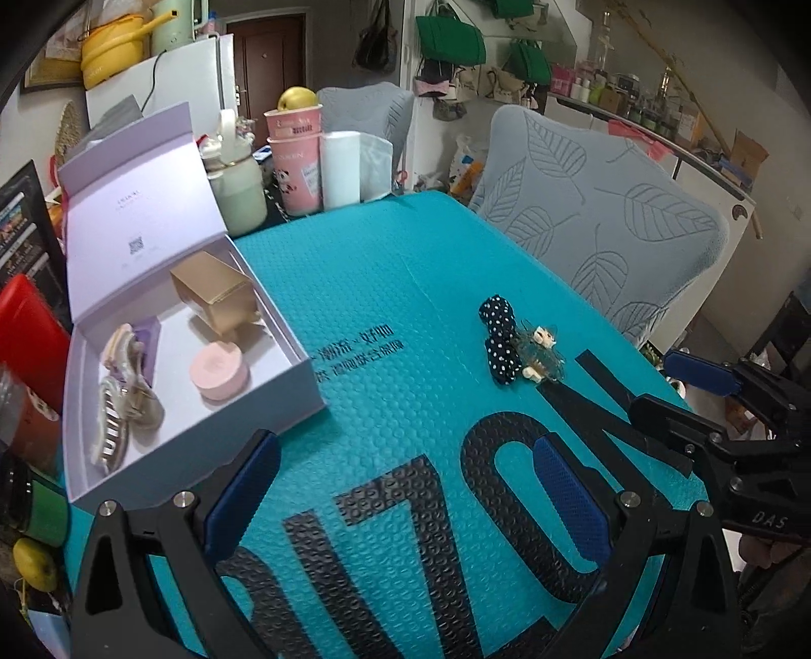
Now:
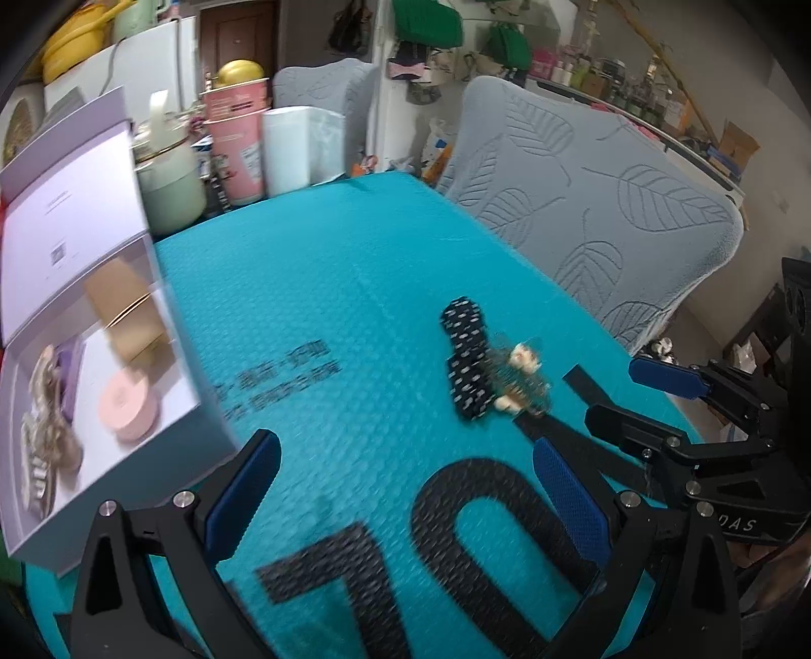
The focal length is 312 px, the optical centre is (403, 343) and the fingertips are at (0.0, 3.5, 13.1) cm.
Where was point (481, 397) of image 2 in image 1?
[511, 366]
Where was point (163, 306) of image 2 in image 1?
[258, 291]
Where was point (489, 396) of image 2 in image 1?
[517, 365]
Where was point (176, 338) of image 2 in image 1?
[272, 317]
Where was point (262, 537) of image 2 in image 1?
[342, 470]
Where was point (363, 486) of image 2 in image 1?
[424, 429]
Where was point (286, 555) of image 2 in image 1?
[362, 483]
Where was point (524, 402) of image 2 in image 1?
[544, 372]
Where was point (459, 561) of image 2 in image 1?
[497, 488]
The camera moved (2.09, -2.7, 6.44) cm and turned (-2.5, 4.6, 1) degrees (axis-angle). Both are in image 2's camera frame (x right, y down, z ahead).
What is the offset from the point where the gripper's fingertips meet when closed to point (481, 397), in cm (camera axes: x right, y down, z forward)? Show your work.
In image 1: (511, 366)
Lens distortion: small
Corrected for the turn = (511, 366) rotated by (2.5, -4.6, -1) degrees = (484, 350)
Disparity in y = 350 - 397 = -47 px
Pixels from centre = 350 - 343 = 7 px
Depth = (focal length * move down - pixels from centre * move ahead) / disparity = (312 * (-2.7) - 7 * 6.44) / (-47) = (-842.4 - 45.08) / (-47) = -887.48 / (-47) = 18.9 cm
Right of the camera: about 4.9 cm
Down from the camera: about 3.4 cm
From the fingertips = (right, down, depth) - fingertips = (4.9, 3.4, 18.9) - (0.0, 3.5, 13.1) = (4.9, -0.1, 5.8) cm
Between the fingers? no
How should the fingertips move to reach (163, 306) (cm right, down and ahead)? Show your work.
In image 1: (258, 291)
Lens distortion: too large to triangulate
Estimated depth: about 15.5 cm
Right of the camera: about -15.4 cm
Down from the camera: about -2.4 cm
From the fingertips = (right, down, depth) - fingertips = (-15.4, -2.4, 15.5) - (0.0, 3.5, 13.1) = (-15.4, -5.9, 2.4) cm
Between the fingers? no
